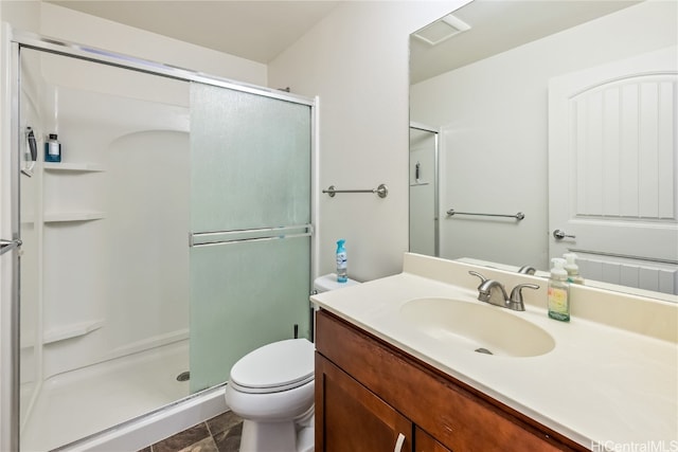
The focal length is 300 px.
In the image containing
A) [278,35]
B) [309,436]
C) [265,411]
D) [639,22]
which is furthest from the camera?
[278,35]

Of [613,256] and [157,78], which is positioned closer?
[613,256]

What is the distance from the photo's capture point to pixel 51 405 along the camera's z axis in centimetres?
159

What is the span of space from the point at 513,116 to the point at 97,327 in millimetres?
2565

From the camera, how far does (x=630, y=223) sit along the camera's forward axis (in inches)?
32.9

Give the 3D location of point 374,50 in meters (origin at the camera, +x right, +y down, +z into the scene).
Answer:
(0.18, -0.89, 1.52)

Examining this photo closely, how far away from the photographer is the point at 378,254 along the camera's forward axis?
1.55m

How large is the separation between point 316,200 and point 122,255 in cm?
139

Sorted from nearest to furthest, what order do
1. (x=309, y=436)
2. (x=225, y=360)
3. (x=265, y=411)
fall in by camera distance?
(x=265, y=411), (x=309, y=436), (x=225, y=360)

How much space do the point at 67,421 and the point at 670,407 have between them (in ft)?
7.31

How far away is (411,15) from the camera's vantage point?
134 centimetres

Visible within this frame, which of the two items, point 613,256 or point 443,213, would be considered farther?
point 443,213

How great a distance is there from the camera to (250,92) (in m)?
1.67

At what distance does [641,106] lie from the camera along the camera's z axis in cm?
81

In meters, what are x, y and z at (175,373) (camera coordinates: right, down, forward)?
(-1.07, 0.96, 1.96)

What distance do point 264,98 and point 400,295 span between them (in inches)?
53.3

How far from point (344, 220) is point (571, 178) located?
1.07m

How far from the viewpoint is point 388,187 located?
1485 mm

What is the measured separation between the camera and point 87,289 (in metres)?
1.92

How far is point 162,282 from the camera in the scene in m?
2.22

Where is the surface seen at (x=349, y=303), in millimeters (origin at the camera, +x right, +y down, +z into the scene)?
(33, 252, 979)

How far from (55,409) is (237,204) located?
4.66 ft

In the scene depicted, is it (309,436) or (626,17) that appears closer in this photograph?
(626,17)
